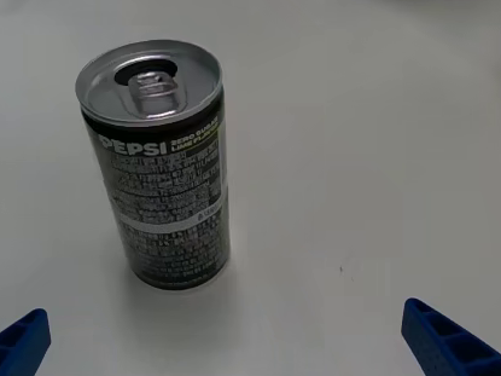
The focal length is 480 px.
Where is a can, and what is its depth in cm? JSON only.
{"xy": [161, 162], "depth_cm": 16.3}
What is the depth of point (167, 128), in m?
0.15
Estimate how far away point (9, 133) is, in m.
0.30
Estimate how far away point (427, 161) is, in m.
0.28
